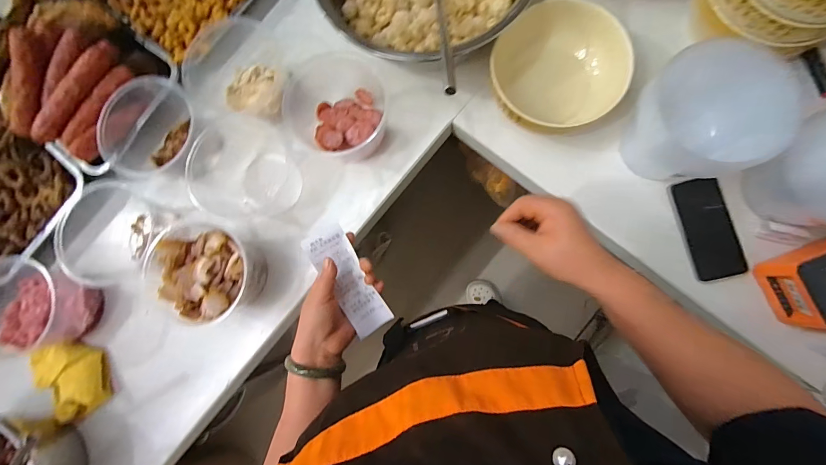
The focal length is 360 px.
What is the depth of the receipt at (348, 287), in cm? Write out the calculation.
Edge pixels: (314, 226), (379, 328)
True size across the view ≈ 15.9 cm
Size in the image = √((379 − 314)² + (328 − 226)²) = 121 px
Distance from the camera = focal length × true size / size in the image = 360 × 15.9 / 121 = 47.3 cm
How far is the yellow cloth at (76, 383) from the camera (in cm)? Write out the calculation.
Edge pixels: (33, 382), (112, 382)
True size across the view ≈ 14.0 cm
Size in the image = 112 − 33 = 79 px
Distance from the camera = focal length × true size / size in the image = 360 × 14.0 / 79 = 63.8 cm
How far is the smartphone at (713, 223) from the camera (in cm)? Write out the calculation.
Edge pixels: (691, 179), (724, 278)
True size across the view ≈ 16.4 cm
Size in the image = √((724 − 691)² + (278 − 179)²) = 104 px
Distance from the camera = focal length × true size / size in the image = 360 × 16.4 / 104 = 56.8 cm
